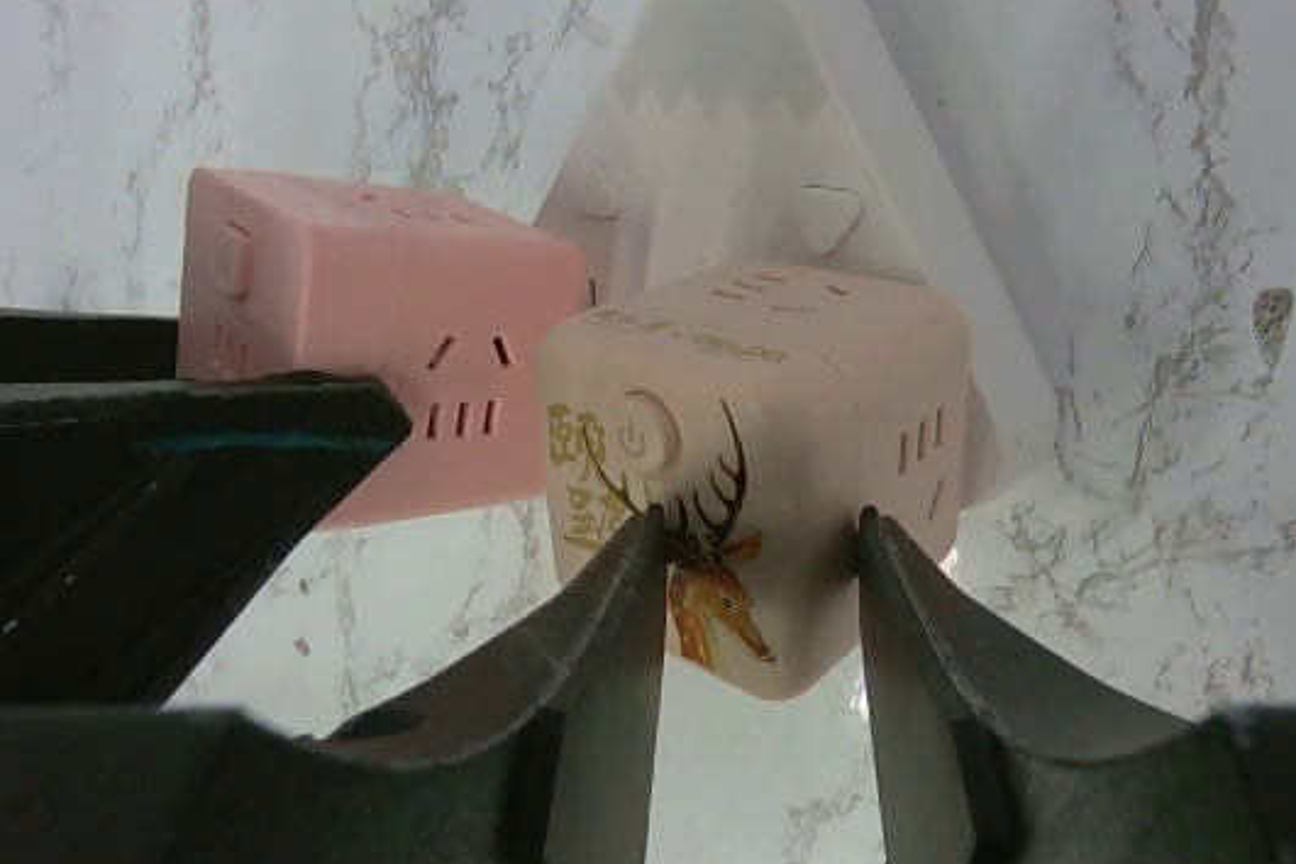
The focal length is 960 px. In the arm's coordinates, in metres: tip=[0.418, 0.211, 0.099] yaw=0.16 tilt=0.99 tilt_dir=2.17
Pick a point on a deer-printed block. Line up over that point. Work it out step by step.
Deer-printed block: pixel (762, 401)
Spot straight below the gripper: (764, 538)
Gap right in the image ≈ 0.009 m
Gap up in the image ≈ 0.021 m
Image right, in the arm's axes = (cos(yaw), sin(yaw)) = (cos(0.16), sin(0.16)) = (0.987, 0.159)
Image up, in the arm's axes = (-sin(yaw), cos(yaw)) = (-0.159, 0.987)
Move = gap right · image right + gap up · image up = 0.009 · (0.987, 0.159) + 0.021 · (-0.159, 0.987) = (0.006, 0.022) m
Target = tip + move = (0.418, 0.211) + (0.006, 0.022) = (0.424, 0.233) m
Distance to move = √(0.006² + 0.022²) = 0.023 m
Lined up to begin with (within 0.02 m)? 0.023 ≥ 0.02, so no
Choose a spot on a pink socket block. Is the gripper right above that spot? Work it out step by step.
Pink socket block: pixel (425, 291)
Spot straight below the gripper: (764, 538)
Gap right in the image ≈ -0.068 m
Gap up in the image ≈ 0.041 m
Image right, in the arm's axes = (cos(yaw), sin(yaw)) = (cos(0.16), sin(0.16)) = (0.987, 0.159)
Image up, in the arm's axes = (-sin(yaw), cos(yaw)) = (-0.159, 0.987)
Move = gap right · image right + gap up · image up = -0.068 · (0.987, 0.159) + 0.041 · (-0.159, 0.987) = (-0.074, 0.030) m
Target = tip + move = (0.418, 0.211) + (-0.074, 0.030) = (0.344, 0.241) m
Distance to move = √((-0.074)² + 0.030²) = 0.080 m
Lined up (within 0.02 m)? 0.080 ≥ 0.02, so no
